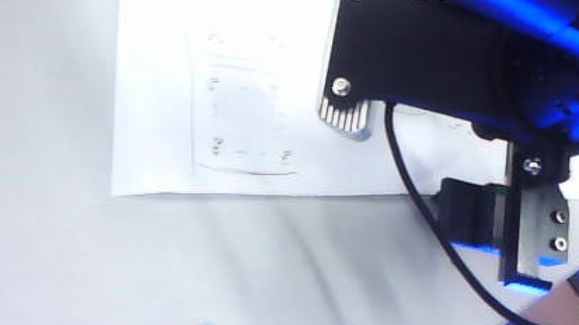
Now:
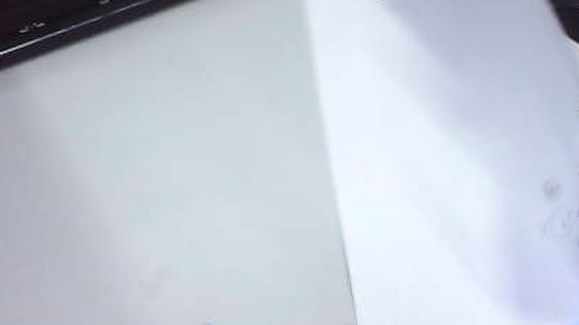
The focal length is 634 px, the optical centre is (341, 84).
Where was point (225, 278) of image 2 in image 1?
[241, 163]
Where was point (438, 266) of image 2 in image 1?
hidden
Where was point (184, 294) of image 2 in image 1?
[198, 173]
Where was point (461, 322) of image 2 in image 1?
hidden
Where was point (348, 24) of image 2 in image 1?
out of view
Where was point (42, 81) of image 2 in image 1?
out of view
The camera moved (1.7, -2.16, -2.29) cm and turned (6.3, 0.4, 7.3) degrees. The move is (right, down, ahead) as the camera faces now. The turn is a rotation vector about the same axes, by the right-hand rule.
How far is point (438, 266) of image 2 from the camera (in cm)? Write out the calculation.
In image 1: hidden, so can't triangulate
Depth by eye ~ 38.6 cm
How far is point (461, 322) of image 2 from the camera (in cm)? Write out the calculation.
In image 1: hidden, so can't triangulate
Depth by eye ~ 36.5 cm
